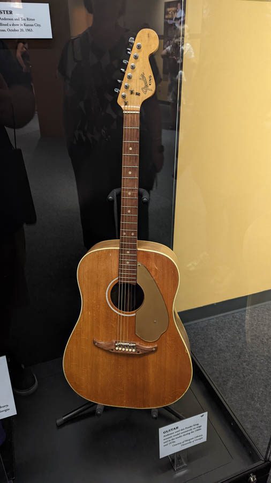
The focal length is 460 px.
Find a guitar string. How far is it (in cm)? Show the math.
Pixel: (122, 229)
Endpoints: (120, 341), (123, 114)
Apparent size = √((123 − 120)² + (341 − 114)²) = 227 px
Physical size ≈ 63.0 cm
Depth = focal length × physical size ÷ apparent size = 460 × 63.0 ÷ 227 = 127.7 cm
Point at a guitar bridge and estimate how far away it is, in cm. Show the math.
Pixel: (125, 347)
Endpoints: (93, 344), (156, 350)
Apparent size = √((156 − 93)² + (350 − 344)²) = 63 px
Physical size ≈ 18.1 cm
Depth = focal length × physical size ÷ apparent size = 460 × 18.1 ÷ 63 = 132.2 cm
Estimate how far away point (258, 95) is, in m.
1.387
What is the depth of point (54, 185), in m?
1.409
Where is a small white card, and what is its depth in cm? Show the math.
Pixel: (182, 434)
Endpoints: (159, 447), (206, 422)
Apparent size = √((206 − 159)² + (447 − 422)²) = 53 px
Physical size ≈ 15.1 cm
Depth = focal length × physical size ÷ apparent size = 460 × 15.1 ÷ 53 = 131.1 cm
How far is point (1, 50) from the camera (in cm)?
121.0
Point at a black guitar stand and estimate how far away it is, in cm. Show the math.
Pixel: (91, 405)
Endpoints: (99, 416), (120, 188)
Apparent size = √((120 − 99)² + (416 − 188)²) = 229 px
Physical size ≈ 72.8 cm
Depth = focal length × physical size ÷ apparent size = 460 × 72.8 ÷ 229 = 146.2 cm
